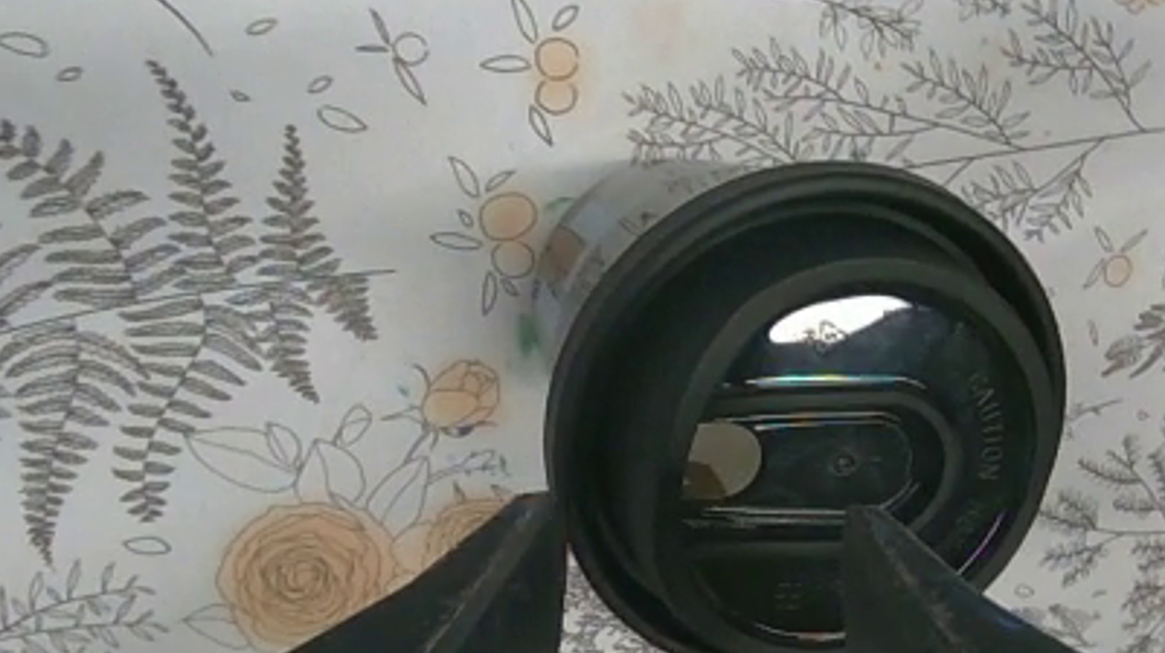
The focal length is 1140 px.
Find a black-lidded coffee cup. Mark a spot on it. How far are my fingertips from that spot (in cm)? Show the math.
Where the fingertips would meet: pixel (698, 528), depth ≈ 14.9 cm
Black-lidded coffee cup: pixel (800, 343), depth ≈ 16.6 cm
Ahead = object depth - fingertip depth = 16.6 - 14.9 = 1.7 cm
Right of the fingertips ≈ 1.5 cm
Down from the fingertips ≈ -2.5 cm
Straight-line distance = √(ahead² + right² + down²) = √(1.7² + 1.5² + (-2.5)²) = 3.4 cm
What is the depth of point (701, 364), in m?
0.159
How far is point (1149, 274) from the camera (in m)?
0.327
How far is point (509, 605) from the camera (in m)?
0.112
